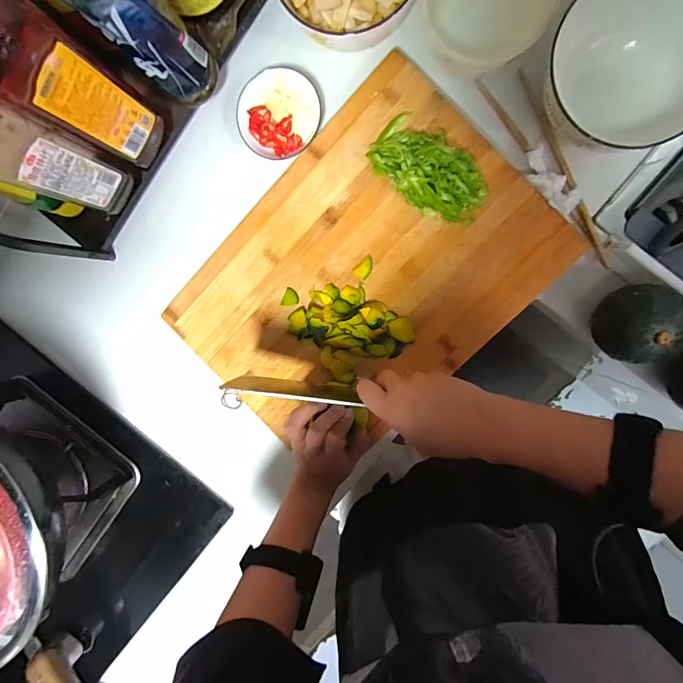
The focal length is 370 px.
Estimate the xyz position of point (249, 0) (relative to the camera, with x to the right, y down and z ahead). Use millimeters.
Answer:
(-101, -377, 411)

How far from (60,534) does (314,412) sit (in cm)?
31.8

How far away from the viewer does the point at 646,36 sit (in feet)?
1.114

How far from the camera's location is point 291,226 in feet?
1.456

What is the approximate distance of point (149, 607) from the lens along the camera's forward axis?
529 mm

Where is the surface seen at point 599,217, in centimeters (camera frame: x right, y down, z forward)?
(29.8, -14.3, 43.0)

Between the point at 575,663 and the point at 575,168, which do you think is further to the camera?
the point at 575,168

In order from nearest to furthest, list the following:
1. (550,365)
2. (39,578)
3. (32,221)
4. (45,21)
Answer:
(45,21) < (39,578) < (32,221) < (550,365)

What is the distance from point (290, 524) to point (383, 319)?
0.245m

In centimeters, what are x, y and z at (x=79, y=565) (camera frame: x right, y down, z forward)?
(-38.2, 32.8, 54.5)

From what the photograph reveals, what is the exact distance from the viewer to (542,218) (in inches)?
16.14

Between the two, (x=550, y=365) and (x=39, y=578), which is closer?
(x=39, y=578)

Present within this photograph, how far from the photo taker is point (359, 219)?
17.02 inches

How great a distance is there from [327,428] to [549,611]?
9.28 inches

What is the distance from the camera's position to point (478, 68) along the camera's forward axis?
387mm

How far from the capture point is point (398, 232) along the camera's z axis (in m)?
0.431

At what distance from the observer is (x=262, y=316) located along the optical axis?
45.9cm

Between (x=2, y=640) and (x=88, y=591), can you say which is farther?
(x=88, y=591)

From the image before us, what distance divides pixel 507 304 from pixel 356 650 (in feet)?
1.222

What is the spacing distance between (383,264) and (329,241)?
70 millimetres

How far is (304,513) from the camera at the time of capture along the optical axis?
0.399 meters

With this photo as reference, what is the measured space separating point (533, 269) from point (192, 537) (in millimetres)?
546

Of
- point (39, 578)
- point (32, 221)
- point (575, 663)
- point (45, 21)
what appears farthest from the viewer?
point (32, 221)
